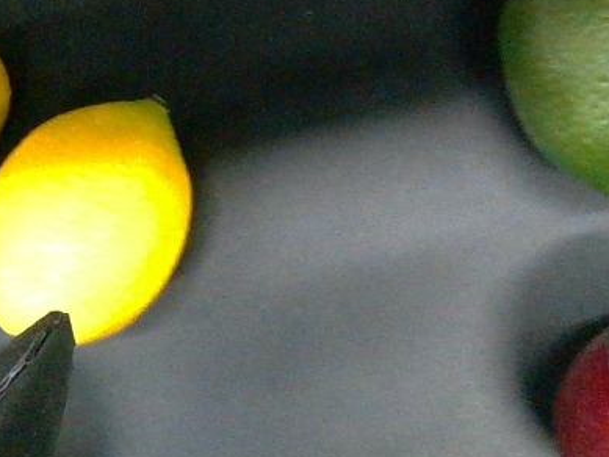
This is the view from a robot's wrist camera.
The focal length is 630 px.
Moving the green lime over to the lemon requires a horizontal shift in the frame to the left.
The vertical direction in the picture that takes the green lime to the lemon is down.
